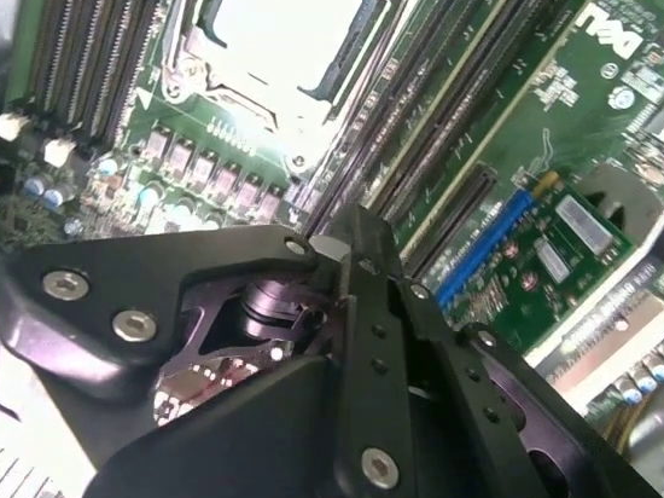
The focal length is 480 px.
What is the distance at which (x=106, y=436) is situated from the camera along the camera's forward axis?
66mm

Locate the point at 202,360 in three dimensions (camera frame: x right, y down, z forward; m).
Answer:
(-0.027, 0.024, 0.101)

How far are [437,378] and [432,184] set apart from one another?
11.4cm

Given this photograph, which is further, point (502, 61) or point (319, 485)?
point (502, 61)

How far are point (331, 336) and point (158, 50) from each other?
142mm

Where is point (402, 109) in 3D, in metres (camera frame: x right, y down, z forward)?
(0.027, -0.053, 0.184)

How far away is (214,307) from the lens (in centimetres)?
10.2

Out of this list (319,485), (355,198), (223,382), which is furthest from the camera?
(223,382)

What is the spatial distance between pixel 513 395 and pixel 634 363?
160 millimetres

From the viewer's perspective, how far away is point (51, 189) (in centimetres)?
20.6

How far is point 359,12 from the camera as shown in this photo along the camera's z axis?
16.7cm

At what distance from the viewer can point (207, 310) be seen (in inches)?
3.95

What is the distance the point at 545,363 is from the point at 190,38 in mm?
166

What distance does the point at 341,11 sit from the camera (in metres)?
0.166

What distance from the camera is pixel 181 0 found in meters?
0.172

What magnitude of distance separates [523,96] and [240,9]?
0.108 m

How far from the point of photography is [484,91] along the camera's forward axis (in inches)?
7.04

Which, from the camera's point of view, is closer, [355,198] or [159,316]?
[159,316]

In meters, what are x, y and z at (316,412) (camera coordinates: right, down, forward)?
(-0.002, 0.027, 0.077)

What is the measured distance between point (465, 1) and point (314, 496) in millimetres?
164

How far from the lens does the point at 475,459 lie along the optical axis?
0.076m

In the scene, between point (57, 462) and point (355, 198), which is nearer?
point (57, 462)

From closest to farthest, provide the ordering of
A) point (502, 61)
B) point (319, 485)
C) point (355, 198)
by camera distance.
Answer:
1. point (319, 485)
2. point (502, 61)
3. point (355, 198)
